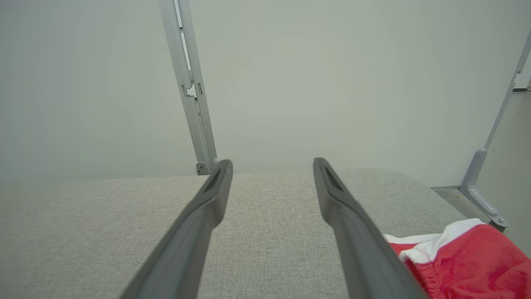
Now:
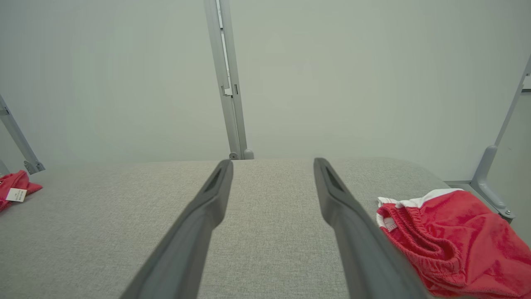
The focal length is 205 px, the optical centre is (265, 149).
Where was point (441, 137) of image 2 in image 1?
[429, 141]
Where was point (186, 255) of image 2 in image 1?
on the gripper
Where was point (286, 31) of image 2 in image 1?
[256, 20]
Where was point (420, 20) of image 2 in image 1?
[407, 10]
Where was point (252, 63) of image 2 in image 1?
[218, 58]
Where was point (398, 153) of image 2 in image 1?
[384, 159]
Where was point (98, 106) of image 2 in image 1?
[37, 110]
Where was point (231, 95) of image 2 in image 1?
[195, 97]
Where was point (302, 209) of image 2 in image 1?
[265, 258]
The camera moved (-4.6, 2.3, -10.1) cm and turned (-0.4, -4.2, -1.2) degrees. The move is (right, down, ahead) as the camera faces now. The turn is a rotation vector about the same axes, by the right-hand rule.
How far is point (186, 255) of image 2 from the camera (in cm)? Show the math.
In image 1: it moves with the camera, so can't triangulate
Depth ≈ 6.5 cm
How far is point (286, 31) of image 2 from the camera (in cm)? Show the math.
In image 1: (256, 20)
Lens distortion: small
With the camera's turn undone = (256, 20) rotated by (0.4, 4.2, 1.2) degrees = (274, 18)
Shift in y = 18 − 31 = -13 px
Pixels from centre = 18 − 149 = -131 px
Depth = (focal length × move down − pixels from centre × move ahead) / shift = (205 × 2.3 − (-131) × (-10.1)) / (-13) = (471.5 − 1323.1) / (-13) = -851.6 / (-13) = 65.5 cm
